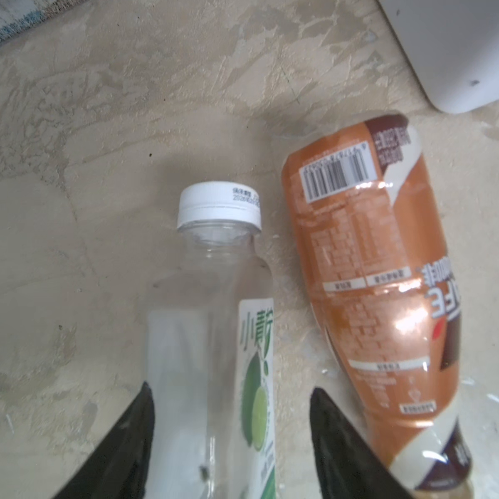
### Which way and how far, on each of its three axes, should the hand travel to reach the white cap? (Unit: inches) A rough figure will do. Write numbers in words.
Zero inches left; two inches up; two inches forward

